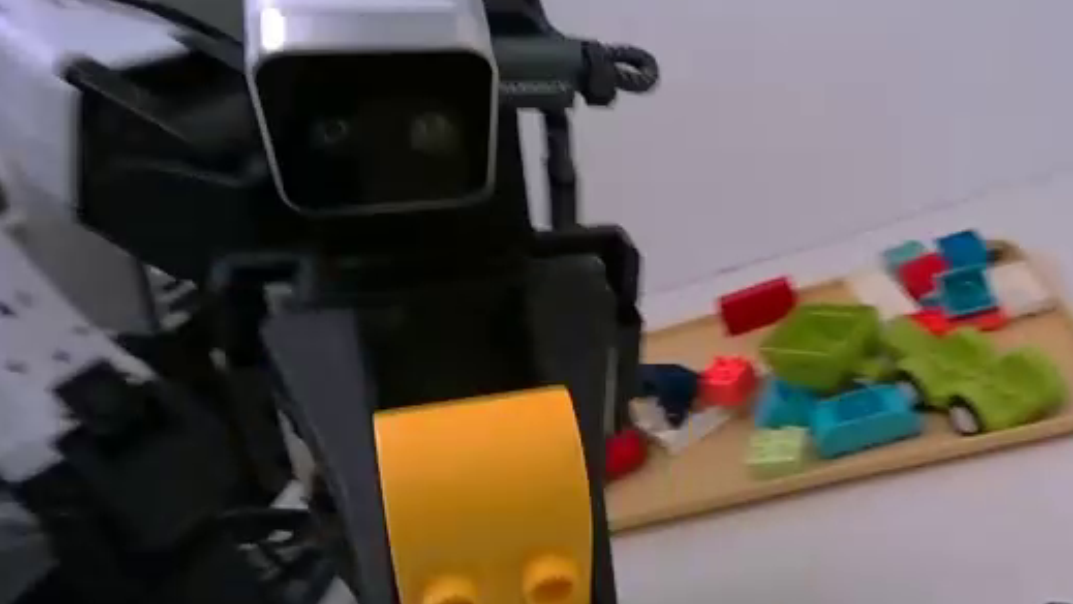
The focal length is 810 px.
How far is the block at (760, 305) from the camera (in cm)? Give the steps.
Real size ≈ 6.3 cm
Opposite edges: (721, 318), (794, 294)
Size in the image = √((794 - 721)² + (318 - 294)²) = 77 px
Depth = focal length · real size / size in the image = 810 · 6.3 / 77 = 66.3 cm
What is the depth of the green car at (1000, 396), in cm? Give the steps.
Real size ≈ 6.5 cm
Opposite edges: (952, 421), (1058, 368)
Size in the image = √((1058 - 952)² + (421 - 368)²) = 119 px
Depth = focal length · real size / size in the image = 810 · 6.5 / 119 = 44.2 cm
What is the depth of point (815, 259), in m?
0.79
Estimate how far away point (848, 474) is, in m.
0.47
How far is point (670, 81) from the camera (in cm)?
75.9
